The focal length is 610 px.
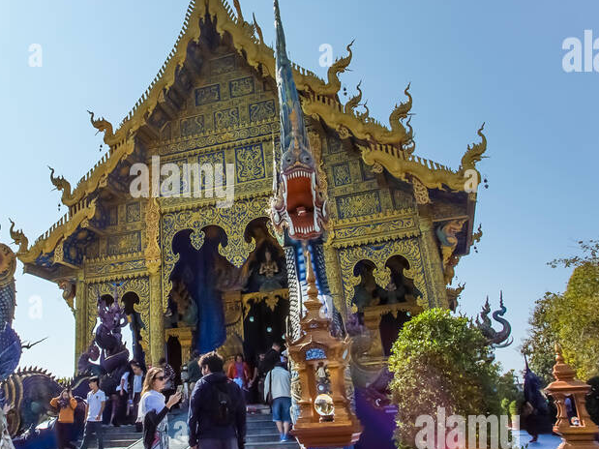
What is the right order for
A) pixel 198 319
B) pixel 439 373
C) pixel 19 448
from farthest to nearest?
pixel 198 319
pixel 19 448
pixel 439 373

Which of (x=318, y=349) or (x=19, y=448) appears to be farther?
(x=19, y=448)

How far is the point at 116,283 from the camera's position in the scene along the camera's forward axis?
49.2ft

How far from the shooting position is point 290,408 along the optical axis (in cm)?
1049

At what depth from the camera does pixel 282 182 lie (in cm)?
1244

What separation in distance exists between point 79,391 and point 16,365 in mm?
6941

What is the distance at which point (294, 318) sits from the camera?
443 inches

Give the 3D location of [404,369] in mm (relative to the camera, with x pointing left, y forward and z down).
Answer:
(-780, 5004, 1131)

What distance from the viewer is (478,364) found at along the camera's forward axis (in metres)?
4.92

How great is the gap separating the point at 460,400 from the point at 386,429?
6.81 metres

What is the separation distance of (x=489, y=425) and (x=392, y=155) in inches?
392

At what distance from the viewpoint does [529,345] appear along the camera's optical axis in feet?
150

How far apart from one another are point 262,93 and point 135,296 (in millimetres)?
6281

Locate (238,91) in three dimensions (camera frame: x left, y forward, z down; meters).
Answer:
(1.69, 16.41, -3.59)

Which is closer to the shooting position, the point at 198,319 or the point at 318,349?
the point at 318,349

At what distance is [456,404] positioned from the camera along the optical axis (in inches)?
187

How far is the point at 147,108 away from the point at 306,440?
12289 millimetres

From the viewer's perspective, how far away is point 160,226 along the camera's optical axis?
15.4 meters

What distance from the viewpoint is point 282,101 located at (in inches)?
501

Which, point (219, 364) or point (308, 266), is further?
point (308, 266)

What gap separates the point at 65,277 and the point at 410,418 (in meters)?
12.6

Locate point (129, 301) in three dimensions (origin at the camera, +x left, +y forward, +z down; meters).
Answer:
(4.42, 15.24, 1.99)

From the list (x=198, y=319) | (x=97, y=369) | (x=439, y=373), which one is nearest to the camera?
(x=439, y=373)
